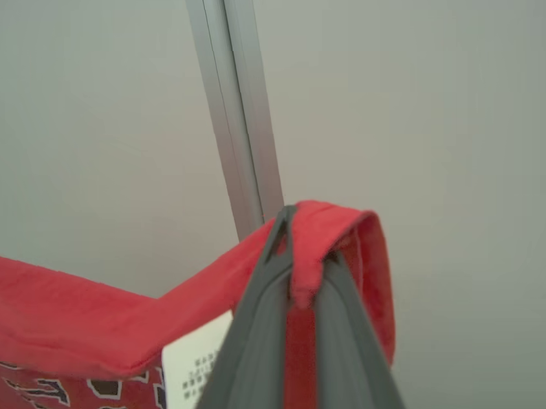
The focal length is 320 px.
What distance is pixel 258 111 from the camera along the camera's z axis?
33.6 cm

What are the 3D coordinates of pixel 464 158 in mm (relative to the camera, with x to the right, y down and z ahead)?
(194, -47, 300)

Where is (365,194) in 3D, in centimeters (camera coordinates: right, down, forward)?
(10.2, -1.1, 33.9)

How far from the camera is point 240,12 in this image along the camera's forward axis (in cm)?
30.7

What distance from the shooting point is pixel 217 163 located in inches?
14.68

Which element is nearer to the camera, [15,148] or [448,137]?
[448,137]

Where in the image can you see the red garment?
(21,304)

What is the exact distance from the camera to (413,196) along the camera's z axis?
326 mm

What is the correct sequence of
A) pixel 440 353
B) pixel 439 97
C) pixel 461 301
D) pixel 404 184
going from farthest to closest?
1. pixel 440 353
2. pixel 461 301
3. pixel 404 184
4. pixel 439 97

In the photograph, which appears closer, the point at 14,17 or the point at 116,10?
the point at 116,10

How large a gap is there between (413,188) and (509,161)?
96 mm

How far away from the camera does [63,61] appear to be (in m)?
0.371

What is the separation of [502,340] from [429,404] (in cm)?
14.4

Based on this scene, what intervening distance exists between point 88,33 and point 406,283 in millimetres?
459

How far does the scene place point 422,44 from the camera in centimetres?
27.5

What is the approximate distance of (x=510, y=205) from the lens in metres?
0.304

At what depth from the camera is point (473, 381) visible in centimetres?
39.2

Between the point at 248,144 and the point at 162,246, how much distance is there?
7.33 inches
